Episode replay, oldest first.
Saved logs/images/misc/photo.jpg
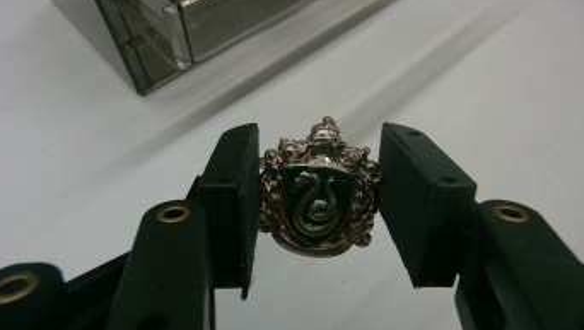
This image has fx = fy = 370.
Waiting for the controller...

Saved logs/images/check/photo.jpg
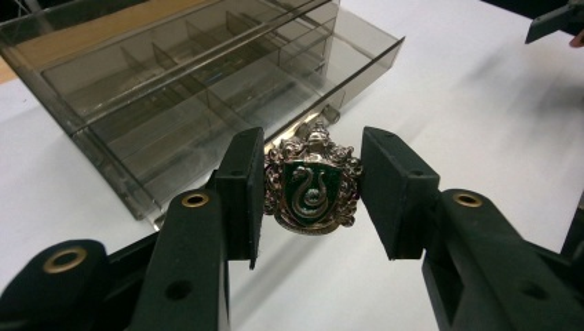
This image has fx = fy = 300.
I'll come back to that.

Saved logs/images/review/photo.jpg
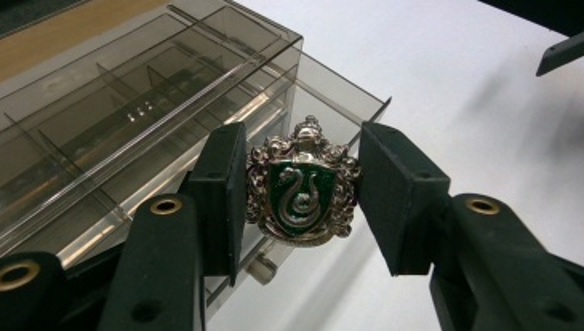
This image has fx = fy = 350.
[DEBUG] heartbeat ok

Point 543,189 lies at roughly thirty-one centimetres from the camera.
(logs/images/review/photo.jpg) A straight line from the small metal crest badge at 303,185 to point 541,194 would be thirty centimetres long.
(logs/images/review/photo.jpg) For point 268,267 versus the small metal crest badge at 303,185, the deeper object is point 268,267.
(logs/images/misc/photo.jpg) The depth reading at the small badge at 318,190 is ten centimetres.
